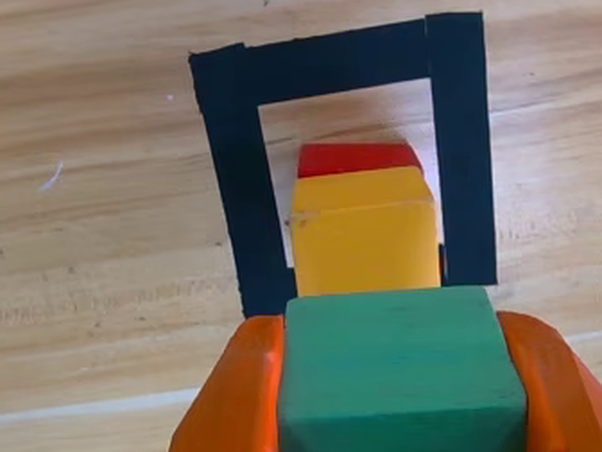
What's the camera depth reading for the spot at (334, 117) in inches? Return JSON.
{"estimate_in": 10.2}

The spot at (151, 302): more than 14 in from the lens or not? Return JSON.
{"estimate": false}

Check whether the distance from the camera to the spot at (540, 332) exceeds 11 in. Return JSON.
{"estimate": false}

